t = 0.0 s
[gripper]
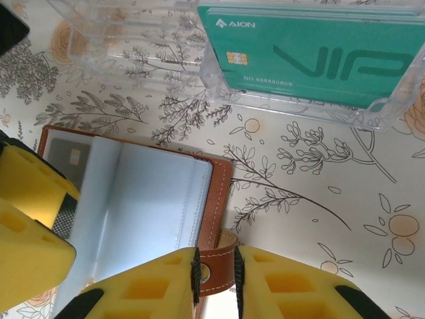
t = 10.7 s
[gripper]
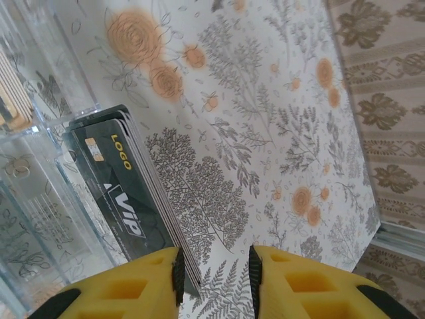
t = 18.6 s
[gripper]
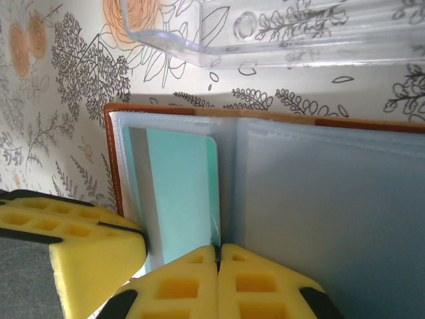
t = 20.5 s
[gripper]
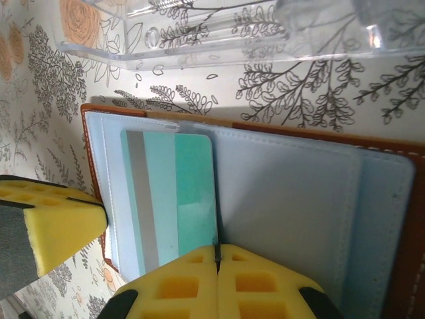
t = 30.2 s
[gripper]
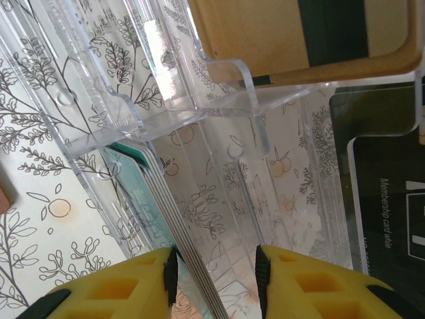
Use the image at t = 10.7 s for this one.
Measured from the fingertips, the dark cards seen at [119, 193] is 5 centimeters away.
